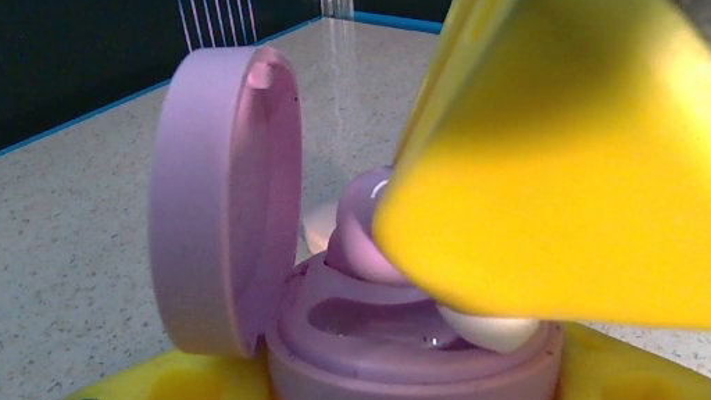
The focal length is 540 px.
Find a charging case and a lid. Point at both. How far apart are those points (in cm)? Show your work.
Charging case: at (407, 375), depth ≈ 5.6 cm
Lid: at (228, 202), depth ≈ 5.2 cm
Difference in the image plane ≈ 2.5 cm
Depth difference = 5.6 − 5.2 = 0.4 cm
Total distance = √(difference in the image plane² + depth difference²) = √(2.5² + 0.4²) = 2.5 cm
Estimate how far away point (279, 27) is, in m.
0.786
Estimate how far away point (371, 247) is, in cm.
6.6
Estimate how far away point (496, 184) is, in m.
0.040
